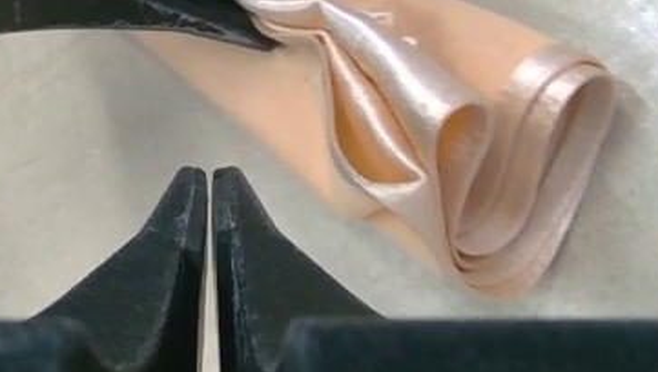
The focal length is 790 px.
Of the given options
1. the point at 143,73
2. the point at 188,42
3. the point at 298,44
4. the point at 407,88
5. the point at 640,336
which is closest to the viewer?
the point at 640,336

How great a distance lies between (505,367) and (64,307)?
2.26 inches

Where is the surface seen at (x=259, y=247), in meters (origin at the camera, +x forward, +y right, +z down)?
(0.103, -0.009, 0.008)

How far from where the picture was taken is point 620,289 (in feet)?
0.63

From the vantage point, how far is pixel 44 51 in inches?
13.71

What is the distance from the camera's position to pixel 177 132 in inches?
11.30

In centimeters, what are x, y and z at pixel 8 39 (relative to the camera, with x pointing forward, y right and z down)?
(37.1, -15.9, -7.2)

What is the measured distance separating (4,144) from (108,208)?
8.9 centimetres

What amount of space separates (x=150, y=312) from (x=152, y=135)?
0.734 feet

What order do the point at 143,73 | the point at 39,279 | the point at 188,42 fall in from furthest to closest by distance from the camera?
the point at 39,279
the point at 143,73
the point at 188,42

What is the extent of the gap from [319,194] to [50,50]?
173 millimetres

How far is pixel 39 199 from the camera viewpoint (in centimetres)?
33.6

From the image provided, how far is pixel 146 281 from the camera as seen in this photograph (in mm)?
89

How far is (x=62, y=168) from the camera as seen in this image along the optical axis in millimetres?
328

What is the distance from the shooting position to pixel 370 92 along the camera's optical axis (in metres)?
0.19

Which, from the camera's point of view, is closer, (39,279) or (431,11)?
(431,11)

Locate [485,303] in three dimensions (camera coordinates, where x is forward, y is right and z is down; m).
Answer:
(0.212, 0.038, 0.029)

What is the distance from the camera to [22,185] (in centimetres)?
34.5

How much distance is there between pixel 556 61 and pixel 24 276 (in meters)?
0.24

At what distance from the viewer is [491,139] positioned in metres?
0.19

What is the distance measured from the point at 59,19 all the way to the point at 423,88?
9.2 centimetres

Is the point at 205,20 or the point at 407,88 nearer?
the point at 407,88

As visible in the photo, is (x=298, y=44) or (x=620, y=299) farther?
(x=298, y=44)
